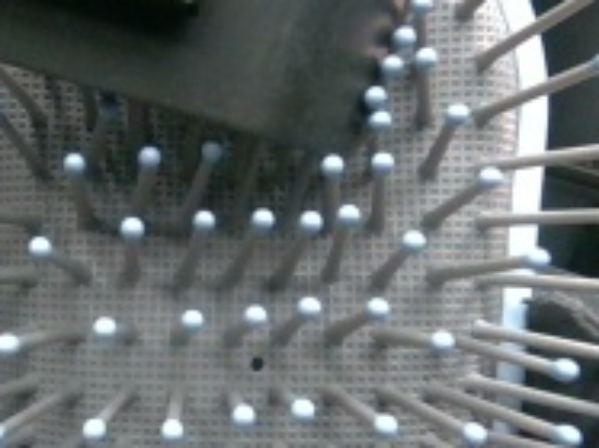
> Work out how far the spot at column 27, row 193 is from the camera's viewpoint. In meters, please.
0.082 m
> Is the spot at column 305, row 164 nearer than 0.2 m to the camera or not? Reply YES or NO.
YES
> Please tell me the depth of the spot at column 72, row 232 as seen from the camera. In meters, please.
0.081 m
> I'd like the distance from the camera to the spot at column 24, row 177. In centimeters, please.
8.2 cm
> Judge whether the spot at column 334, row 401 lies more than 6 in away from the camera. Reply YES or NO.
NO
